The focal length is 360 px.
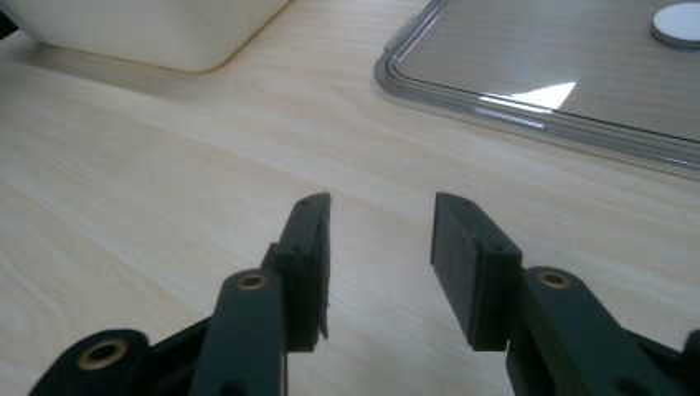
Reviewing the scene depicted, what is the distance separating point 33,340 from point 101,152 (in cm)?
12.4

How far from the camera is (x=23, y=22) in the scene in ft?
1.11

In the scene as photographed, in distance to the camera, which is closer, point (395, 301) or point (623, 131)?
point (395, 301)

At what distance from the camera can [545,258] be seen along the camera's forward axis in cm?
13.8

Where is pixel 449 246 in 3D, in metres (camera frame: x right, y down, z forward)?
(0.025, 0.012, 0.090)

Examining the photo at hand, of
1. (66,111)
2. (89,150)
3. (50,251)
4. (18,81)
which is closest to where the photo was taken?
(50,251)

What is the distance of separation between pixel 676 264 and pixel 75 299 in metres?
0.26

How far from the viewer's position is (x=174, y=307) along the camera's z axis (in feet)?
0.53

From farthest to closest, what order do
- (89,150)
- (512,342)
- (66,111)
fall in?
1. (66,111)
2. (89,150)
3. (512,342)

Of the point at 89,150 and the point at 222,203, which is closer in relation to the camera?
the point at 222,203

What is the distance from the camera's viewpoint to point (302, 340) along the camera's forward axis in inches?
3.09

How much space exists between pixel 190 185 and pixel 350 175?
93 mm

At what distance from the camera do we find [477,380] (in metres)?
0.12

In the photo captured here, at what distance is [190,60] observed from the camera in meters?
0.26

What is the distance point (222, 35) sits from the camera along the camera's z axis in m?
0.26

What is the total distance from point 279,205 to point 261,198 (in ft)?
0.04

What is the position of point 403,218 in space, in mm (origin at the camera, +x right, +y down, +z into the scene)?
(25, 9, 162)

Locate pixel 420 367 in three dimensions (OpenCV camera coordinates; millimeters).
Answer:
(25, 59, 126)

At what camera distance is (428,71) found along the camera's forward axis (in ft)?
0.71

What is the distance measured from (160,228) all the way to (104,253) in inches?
1.25

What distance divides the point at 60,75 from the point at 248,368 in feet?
1.26

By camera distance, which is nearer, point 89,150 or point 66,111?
point 89,150

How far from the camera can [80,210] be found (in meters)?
0.21
